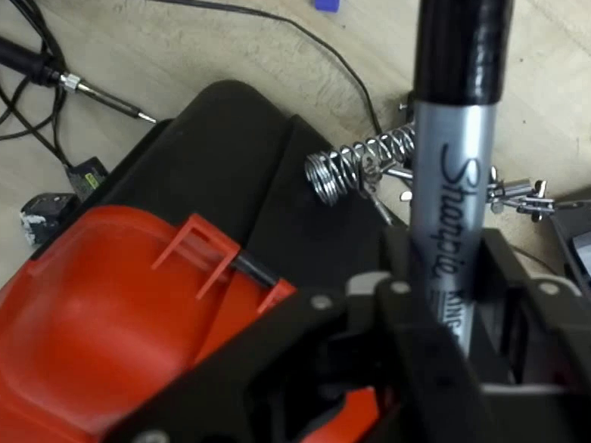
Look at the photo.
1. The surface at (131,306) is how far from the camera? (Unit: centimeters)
23 cm.
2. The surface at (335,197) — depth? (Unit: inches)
13 in.
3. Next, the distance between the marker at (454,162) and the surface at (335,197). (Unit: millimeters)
169 mm.
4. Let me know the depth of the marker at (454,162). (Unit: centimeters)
15 cm.
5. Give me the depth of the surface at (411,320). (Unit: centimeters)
11 cm.
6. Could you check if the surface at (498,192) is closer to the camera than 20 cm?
No.
